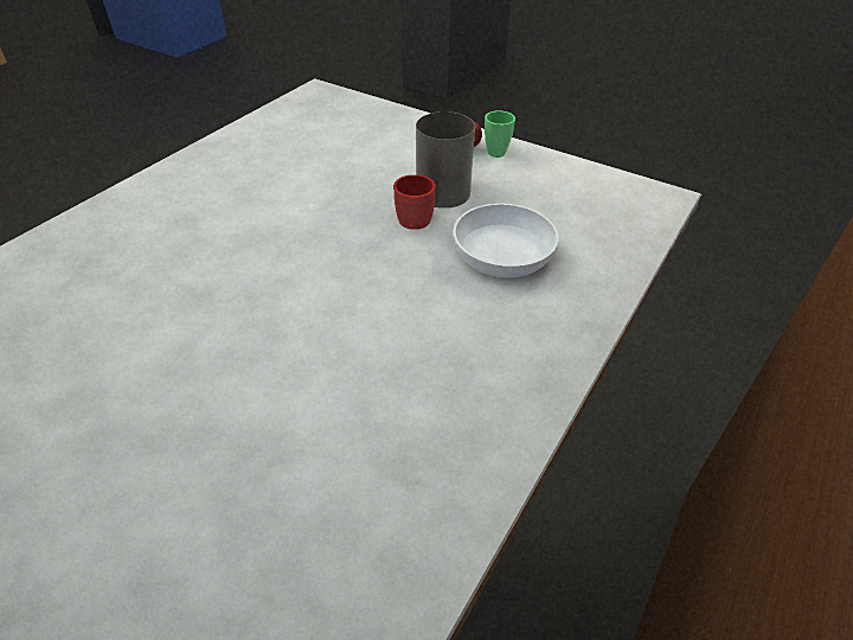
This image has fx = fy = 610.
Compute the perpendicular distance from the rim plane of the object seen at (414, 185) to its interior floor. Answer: 5.0 centimeters
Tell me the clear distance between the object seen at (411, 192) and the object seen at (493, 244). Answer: 4.1 centimeters
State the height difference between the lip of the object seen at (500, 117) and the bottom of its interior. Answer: 5.8 centimeters
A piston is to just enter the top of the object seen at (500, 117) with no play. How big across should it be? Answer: 4.2 centimeters
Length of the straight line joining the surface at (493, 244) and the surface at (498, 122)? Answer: 27.1 centimeters
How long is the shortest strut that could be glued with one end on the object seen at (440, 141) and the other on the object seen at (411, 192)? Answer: 1.3 centimeters
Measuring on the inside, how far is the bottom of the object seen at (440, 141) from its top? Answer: 10.3 centimeters
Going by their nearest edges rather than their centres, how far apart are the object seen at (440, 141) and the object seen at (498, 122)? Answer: 8.4 centimeters
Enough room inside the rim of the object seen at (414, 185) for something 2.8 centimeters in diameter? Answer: yes
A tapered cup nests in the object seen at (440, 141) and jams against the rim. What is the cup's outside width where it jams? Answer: 7.8 centimeters
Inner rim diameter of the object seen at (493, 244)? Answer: 12.9 centimeters
